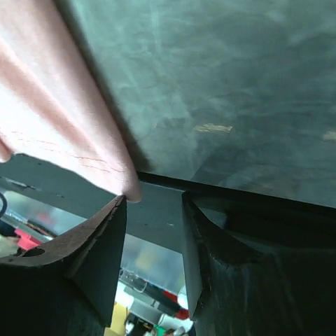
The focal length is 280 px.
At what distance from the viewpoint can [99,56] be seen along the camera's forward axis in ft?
0.28

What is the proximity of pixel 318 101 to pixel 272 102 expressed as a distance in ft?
0.03

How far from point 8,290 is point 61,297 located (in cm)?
1.7

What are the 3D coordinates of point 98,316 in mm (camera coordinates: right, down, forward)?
(-23, 49, 90)

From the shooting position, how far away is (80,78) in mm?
92

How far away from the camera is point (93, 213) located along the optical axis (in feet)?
0.92

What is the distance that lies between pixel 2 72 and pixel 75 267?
89 mm

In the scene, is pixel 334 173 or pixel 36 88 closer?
pixel 334 173

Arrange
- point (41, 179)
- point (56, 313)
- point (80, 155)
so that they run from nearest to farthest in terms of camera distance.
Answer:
point (56, 313) < point (80, 155) < point (41, 179)

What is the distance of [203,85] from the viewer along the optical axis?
75 mm

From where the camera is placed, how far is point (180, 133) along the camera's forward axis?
0.10 metres

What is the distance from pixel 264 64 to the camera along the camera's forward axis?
62 millimetres

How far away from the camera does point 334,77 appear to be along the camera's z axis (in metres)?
0.06

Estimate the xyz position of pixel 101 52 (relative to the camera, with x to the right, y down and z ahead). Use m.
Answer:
(-0.020, -0.035, 0.082)

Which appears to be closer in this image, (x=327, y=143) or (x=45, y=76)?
(x=327, y=143)

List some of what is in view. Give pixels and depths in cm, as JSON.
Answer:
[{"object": "shirt", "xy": [17, 92], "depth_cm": 11.7}]

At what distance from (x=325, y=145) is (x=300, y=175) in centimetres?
1.8

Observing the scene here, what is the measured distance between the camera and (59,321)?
0.06 m
